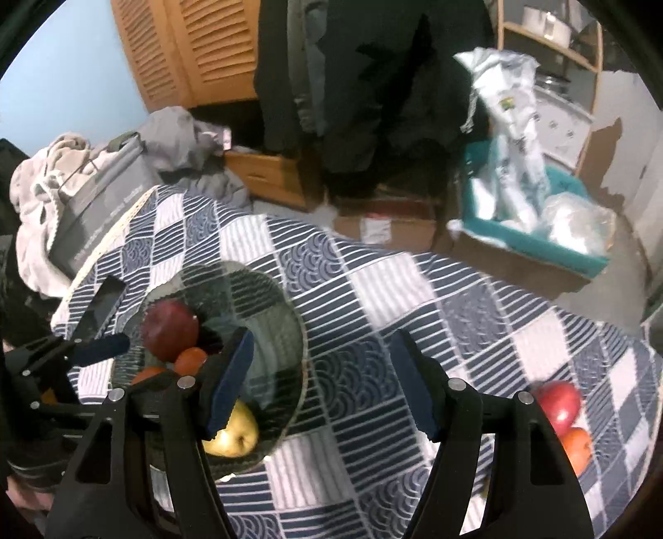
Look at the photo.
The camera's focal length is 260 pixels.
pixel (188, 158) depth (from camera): 650 millimeters
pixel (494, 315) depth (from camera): 229 millimeters
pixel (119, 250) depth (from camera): 373 millimeters
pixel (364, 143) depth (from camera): 448 millimeters
